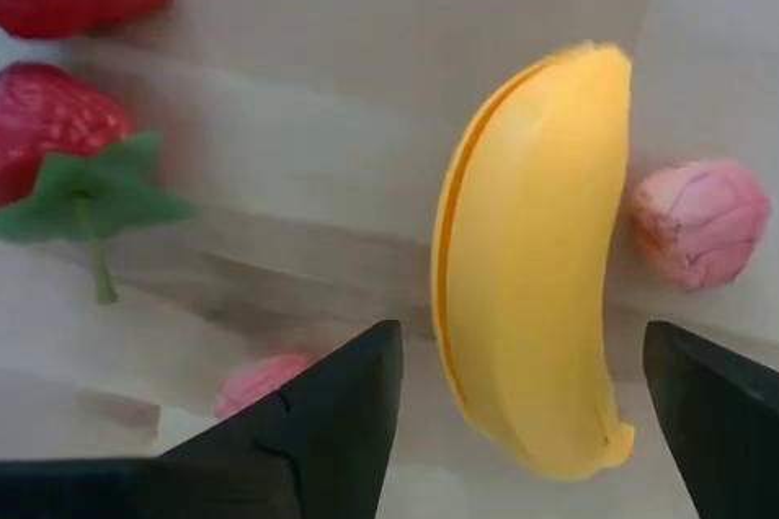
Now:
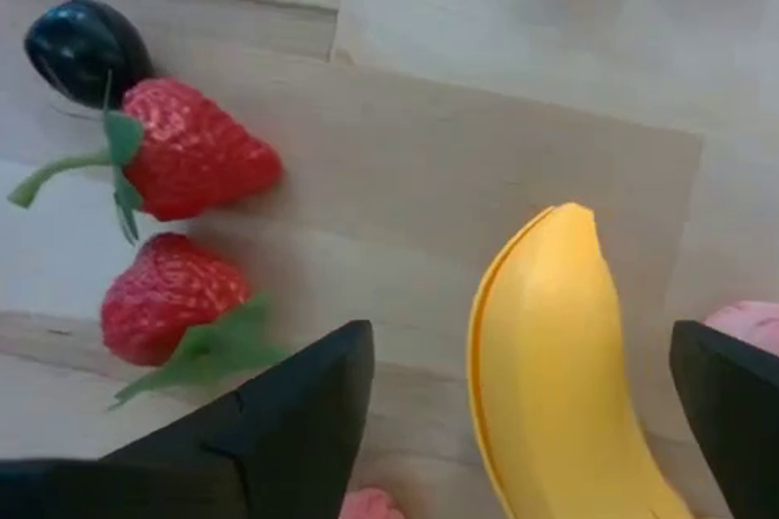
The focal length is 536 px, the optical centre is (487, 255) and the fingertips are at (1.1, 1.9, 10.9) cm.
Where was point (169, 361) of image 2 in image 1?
[30, 196]
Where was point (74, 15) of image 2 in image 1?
out of view
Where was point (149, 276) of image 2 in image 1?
out of view
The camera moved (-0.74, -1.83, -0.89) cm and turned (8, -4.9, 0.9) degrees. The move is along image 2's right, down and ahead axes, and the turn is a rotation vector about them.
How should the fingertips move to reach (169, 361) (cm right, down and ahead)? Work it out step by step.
Match in image 1: (30, 196)
Lens distortion: small
Corrected for the turn = (30, 196) rotated by (-8, 4.9, -0.9) degrees = (105, 279)
Shift in y = 279 - 361 = -82 px
Pixels from centre = 279 - 255 = 24 px
Depth = (focal length · move down - pixels from centre · move ahead) / shift = (536 · (-1.83) - 24 · (-0.89)) / (-82) = (-980.88 - (-21.36)) / (-82) = -959.52 / (-82) = 11.7 cm
Right of the camera = (x - centre x) · depth / focal length = (169 - 487) · 11.7 / 536 = -6.9 cm
Down from the camera = (y - centre y) · depth / focal length = (361 - 255) · 11.7 / 536 = 2.3 cm
From the fingertips = (right, down, depth) - fingertips = (-6.9, 2.3, 11.7) - (1.1, 1.9, 10.9) = (-8.0, 0.4, 0.8) cm
Is that point where the fingertips would close? no
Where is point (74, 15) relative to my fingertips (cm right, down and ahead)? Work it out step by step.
Match in image 1: out of view, so can't triangulate
Depth by eye ≈ 12.3 cm
Right of the camera ≈ -9.6 cm
Down from the camera ≈ -5.6 cm
From the fingertips = (right, down, depth) - fingertips = (-9.6, -5.6, 12.3) - (1.1, 1.9, 10.9) = (-10.7, -7.5, 1.4) cm
Is that point where the fingertips would close? no
